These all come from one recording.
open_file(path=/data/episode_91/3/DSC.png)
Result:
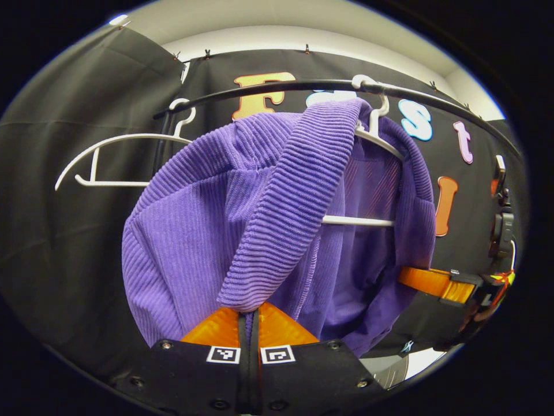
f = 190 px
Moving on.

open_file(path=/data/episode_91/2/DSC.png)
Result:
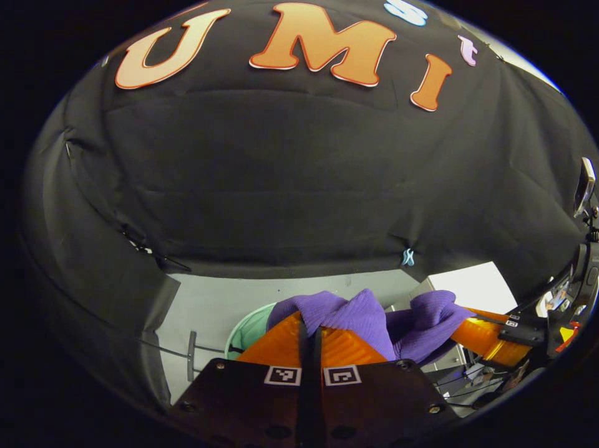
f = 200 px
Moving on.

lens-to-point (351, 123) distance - 0.482m.
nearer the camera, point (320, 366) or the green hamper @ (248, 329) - Point (320, 366).
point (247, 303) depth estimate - 0.925m.
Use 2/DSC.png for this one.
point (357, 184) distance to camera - 0.646m.
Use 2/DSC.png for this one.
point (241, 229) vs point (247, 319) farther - Point (241, 229).
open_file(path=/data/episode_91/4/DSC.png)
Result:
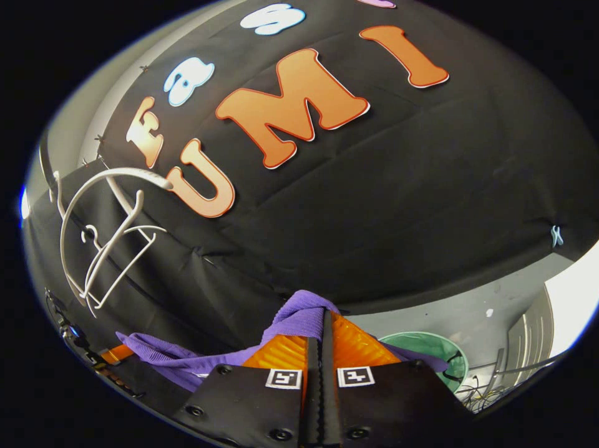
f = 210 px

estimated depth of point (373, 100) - 0.437m.
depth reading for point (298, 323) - 0.116m.
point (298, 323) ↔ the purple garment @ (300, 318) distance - 0.006m.
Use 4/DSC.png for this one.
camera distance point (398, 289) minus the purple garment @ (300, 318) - 0.821m.
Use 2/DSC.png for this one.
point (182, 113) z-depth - 0.420m.
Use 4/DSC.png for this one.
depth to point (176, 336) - 0.797m.
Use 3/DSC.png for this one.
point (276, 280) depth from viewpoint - 0.100m.
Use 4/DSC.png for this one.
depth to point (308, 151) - 0.571m.
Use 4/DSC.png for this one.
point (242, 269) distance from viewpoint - 1.033m.
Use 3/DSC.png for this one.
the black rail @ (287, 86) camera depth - 0.184m.
